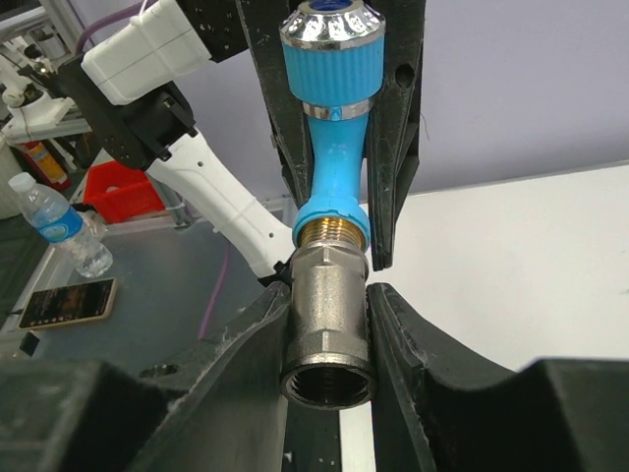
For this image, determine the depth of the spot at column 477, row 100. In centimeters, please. 69.6
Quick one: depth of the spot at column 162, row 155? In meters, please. 0.473
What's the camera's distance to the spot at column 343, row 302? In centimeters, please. 12.0
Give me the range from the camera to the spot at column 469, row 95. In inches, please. 27.2
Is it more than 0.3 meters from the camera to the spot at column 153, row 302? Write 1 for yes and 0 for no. 1
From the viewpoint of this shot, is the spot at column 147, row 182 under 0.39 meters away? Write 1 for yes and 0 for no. 0
